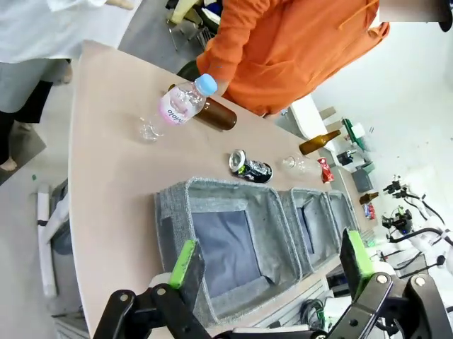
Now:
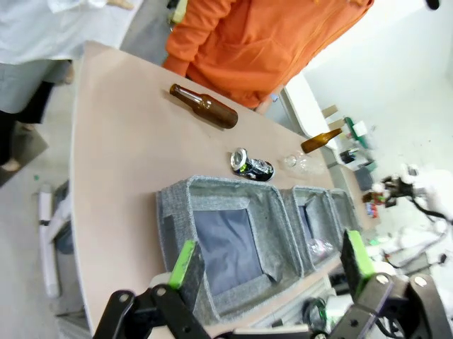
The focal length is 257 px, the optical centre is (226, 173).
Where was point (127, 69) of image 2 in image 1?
[125, 69]
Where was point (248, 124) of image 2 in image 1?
[247, 126]
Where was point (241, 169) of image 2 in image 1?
[240, 171]
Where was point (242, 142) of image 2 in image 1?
[240, 143]
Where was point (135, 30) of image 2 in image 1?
[134, 30]
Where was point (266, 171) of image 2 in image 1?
[265, 172]
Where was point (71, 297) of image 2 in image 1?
[68, 298]
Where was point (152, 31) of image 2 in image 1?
[151, 31]
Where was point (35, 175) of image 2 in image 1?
[33, 175]
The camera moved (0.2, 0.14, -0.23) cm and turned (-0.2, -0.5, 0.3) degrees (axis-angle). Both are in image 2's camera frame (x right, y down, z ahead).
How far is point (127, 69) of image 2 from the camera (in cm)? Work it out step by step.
Same point in image 1: (125, 69)
Lens distortion: too large to triangulate
Depth by eye ≈ 49.0 cm
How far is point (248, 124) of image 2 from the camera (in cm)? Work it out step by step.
Same point in image 1: (247, 126)
Lens distortion: small
With the camera's turn undone = (247, 126) rotated by (0.2, 0.5, -0.3) degrees = (249, 125)
Parallax in x = 249 - 248 = 1 px, too small to triangulate
Depth by eye ≈ 79.3 cm
